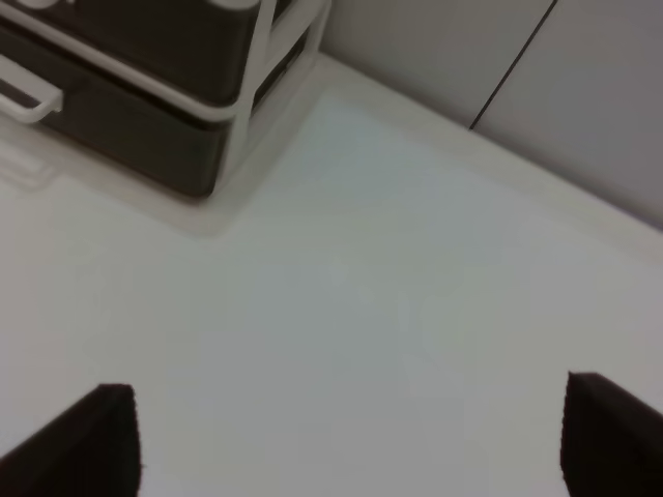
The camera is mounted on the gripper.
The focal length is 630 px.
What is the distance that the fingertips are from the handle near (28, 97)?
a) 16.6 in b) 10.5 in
a)

